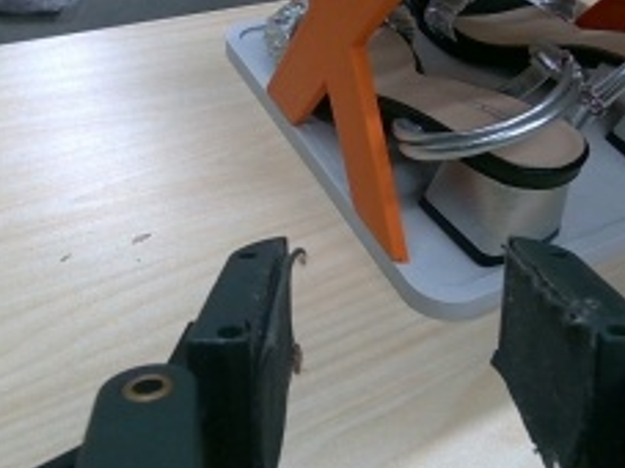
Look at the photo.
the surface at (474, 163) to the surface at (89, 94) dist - 23.6cm
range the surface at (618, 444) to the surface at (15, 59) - 40.8cm
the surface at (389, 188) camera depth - 24.8cm
